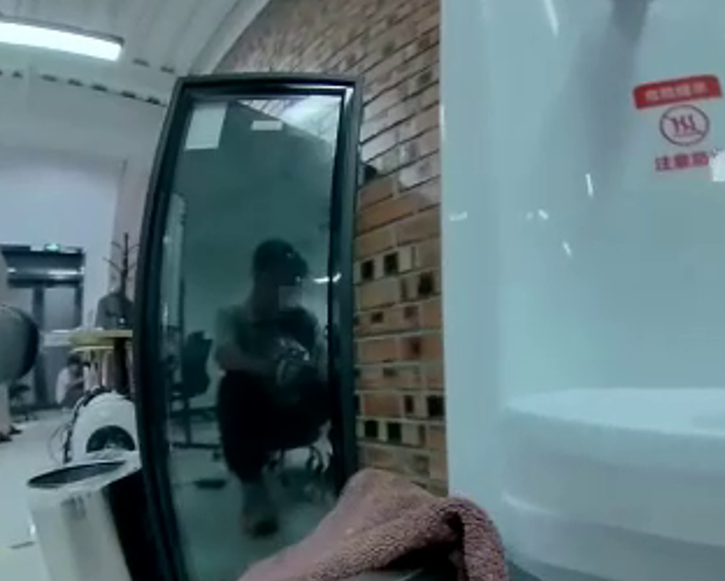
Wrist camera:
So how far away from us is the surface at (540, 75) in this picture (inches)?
5.6
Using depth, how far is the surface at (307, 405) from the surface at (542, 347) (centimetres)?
53.9
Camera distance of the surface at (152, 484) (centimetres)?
55.3
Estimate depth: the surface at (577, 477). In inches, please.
3.1
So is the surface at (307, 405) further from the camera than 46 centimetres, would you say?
yes
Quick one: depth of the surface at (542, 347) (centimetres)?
11.2
